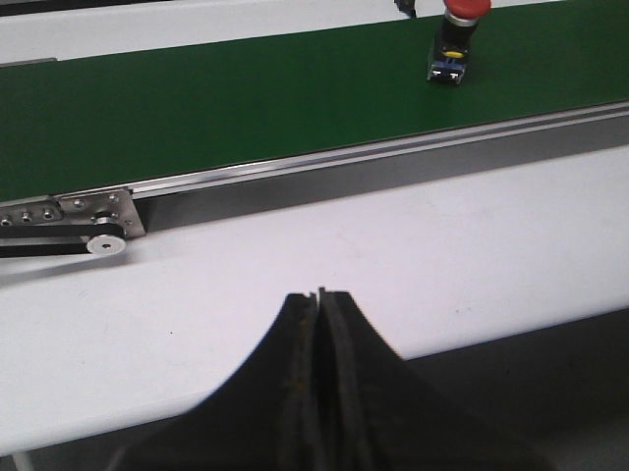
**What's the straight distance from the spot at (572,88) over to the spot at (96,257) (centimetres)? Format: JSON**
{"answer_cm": 43.8}

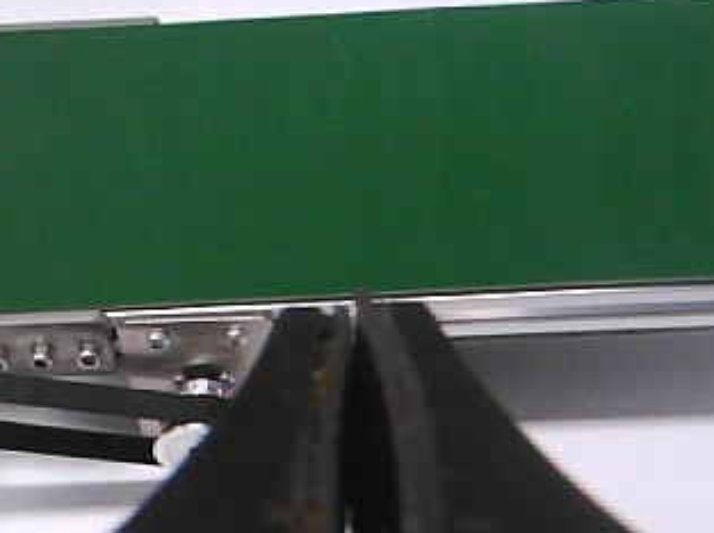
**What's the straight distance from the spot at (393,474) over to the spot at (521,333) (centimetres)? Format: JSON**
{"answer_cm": 27.9}

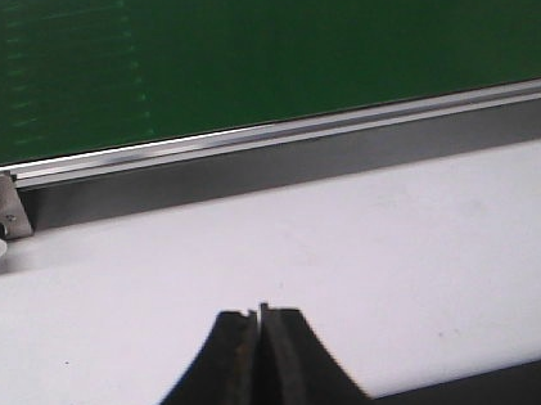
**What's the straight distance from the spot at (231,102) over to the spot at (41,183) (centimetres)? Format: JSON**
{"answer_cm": 12.6}

